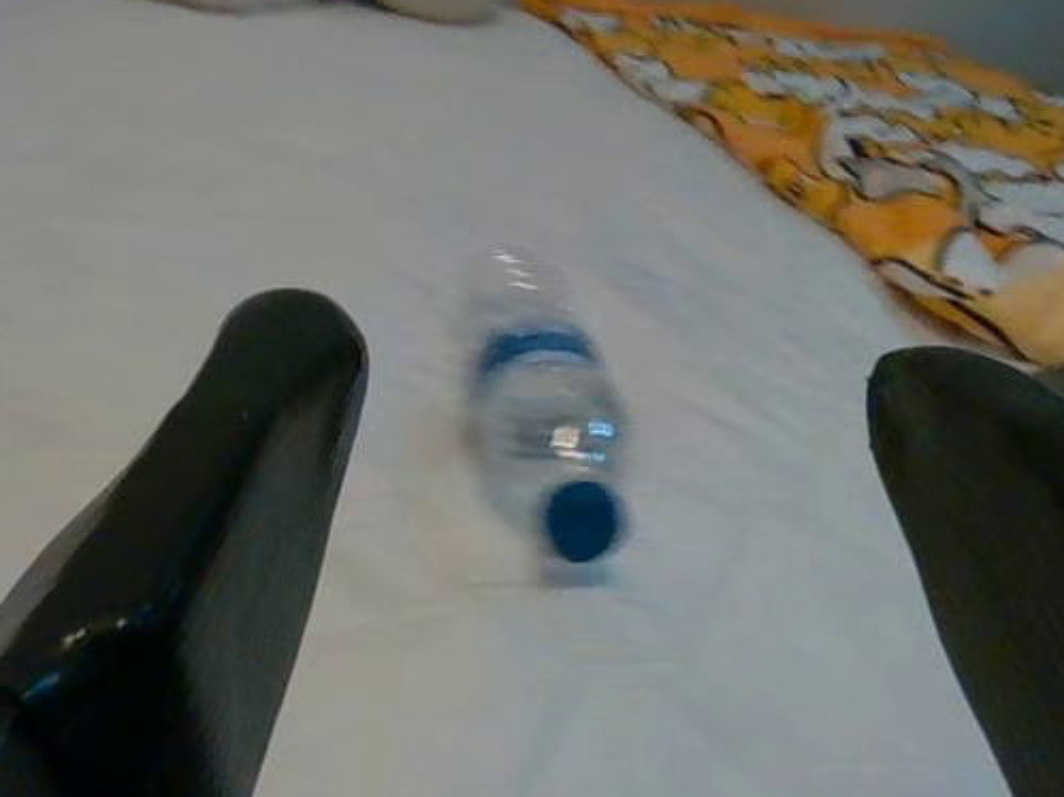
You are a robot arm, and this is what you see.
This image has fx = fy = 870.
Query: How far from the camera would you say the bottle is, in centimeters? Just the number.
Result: 35.9
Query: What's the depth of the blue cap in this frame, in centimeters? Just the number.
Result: 32.1
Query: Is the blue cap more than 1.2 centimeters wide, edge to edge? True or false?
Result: true
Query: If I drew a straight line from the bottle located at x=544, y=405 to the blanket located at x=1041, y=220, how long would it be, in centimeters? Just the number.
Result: 60.2
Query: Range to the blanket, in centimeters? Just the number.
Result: 76.1
